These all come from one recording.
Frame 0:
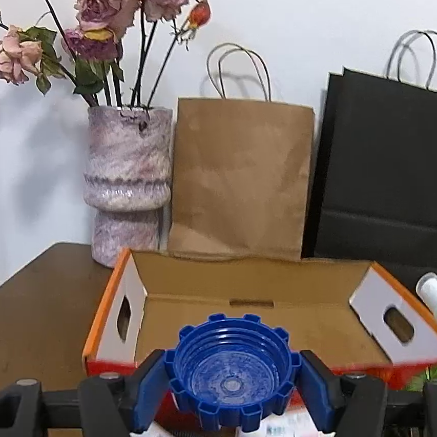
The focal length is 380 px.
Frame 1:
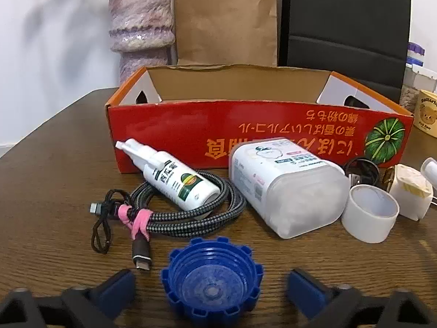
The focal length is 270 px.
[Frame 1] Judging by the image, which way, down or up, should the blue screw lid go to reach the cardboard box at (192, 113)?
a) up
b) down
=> a
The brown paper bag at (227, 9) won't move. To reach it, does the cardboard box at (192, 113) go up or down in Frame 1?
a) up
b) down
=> a
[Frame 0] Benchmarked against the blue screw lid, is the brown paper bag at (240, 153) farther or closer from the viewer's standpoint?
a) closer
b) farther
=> b
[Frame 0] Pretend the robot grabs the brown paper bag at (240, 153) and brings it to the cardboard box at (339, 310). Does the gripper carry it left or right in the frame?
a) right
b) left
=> a
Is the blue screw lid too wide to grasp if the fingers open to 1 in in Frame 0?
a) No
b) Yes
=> b
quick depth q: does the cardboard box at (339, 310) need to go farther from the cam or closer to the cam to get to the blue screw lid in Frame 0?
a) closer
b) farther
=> a
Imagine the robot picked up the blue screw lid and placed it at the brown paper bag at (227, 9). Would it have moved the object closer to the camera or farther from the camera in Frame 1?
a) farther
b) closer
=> a
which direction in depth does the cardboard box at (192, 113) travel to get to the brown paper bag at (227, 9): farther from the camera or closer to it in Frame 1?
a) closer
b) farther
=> b
